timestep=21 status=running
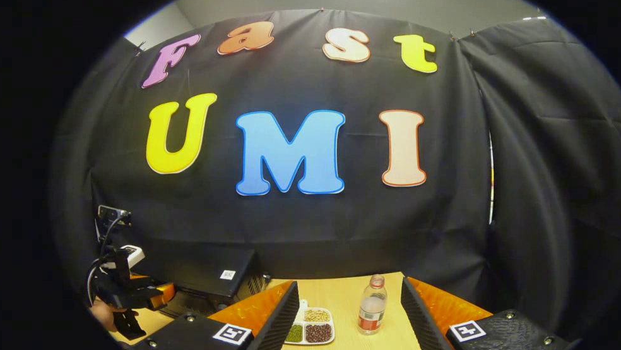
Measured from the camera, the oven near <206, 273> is 37.6 cm away.
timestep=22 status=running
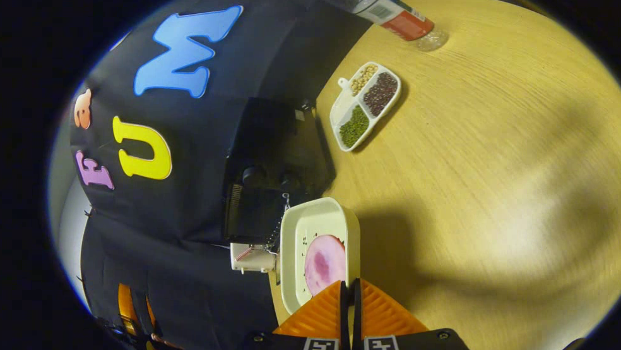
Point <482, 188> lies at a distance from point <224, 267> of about 112.9 cm.
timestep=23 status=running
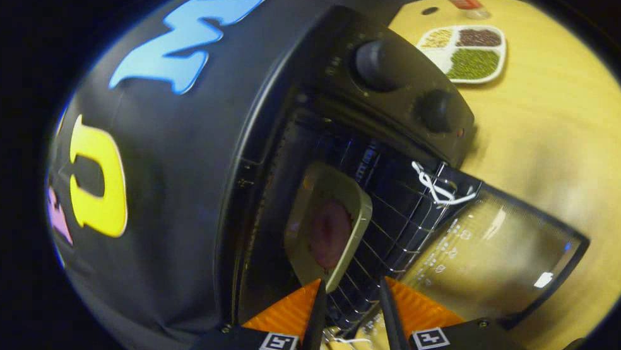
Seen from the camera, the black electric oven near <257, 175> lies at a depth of 10.5 cm.
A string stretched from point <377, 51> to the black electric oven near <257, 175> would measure 9.9 cm.
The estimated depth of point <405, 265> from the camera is 14.0 cm.
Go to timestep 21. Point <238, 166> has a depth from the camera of 60.0 cm.
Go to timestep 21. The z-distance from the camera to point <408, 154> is 60.6 cm.
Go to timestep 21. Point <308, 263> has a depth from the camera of 61.3 cm.
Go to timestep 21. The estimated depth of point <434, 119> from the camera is 60.3 cm.
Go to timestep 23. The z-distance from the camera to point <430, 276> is 13.4 cm.
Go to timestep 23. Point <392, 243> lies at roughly 15.5 cm from the camera.
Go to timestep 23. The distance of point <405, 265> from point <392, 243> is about 2.5 cm.
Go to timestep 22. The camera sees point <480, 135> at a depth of 12.9 cm.
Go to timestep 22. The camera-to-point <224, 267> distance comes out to 90.7 cm.
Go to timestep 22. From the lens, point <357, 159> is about 30.8 cm away.
